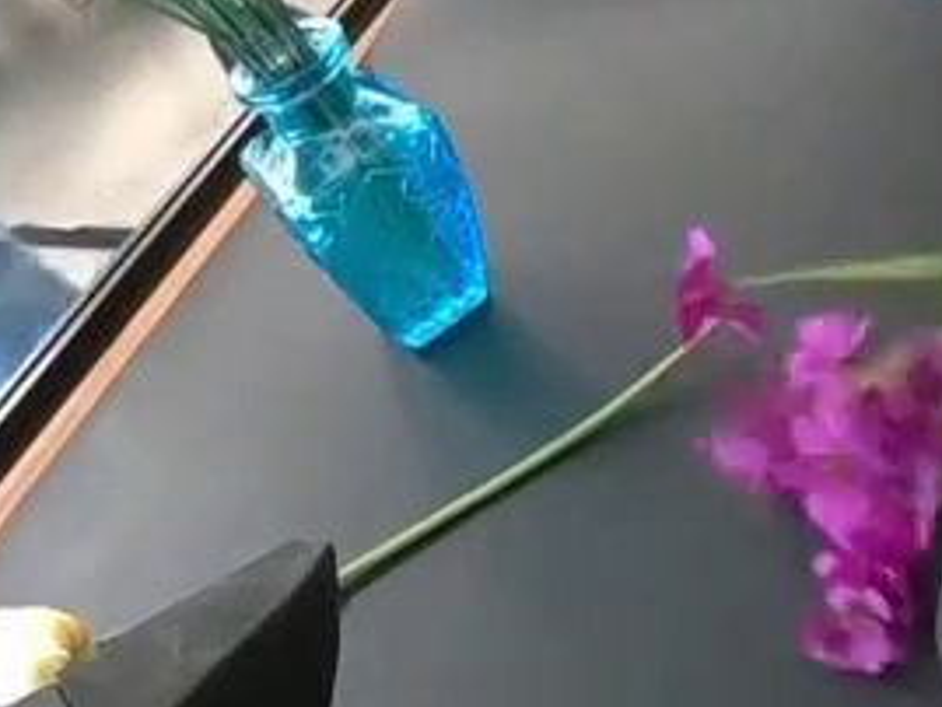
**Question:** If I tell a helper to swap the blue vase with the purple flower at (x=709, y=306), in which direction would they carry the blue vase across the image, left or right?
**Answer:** right

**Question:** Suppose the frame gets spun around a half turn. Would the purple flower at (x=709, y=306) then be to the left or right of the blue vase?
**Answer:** left

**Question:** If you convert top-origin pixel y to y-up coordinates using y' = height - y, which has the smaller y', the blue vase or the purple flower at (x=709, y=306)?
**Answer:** the purple flower

